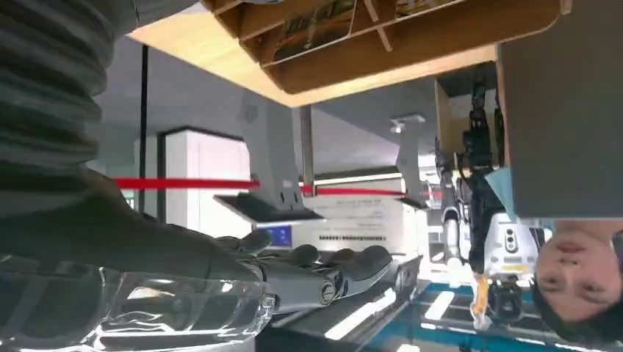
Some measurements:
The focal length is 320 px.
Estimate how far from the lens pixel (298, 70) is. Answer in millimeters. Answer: 271 mm.
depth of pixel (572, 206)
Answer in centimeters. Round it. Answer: 23 cm.
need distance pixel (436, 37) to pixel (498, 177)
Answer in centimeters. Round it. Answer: 77 cm.
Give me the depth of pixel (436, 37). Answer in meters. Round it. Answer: 0.21 m.
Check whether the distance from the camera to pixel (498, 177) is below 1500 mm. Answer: Yes.
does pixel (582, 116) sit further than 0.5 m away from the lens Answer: No.
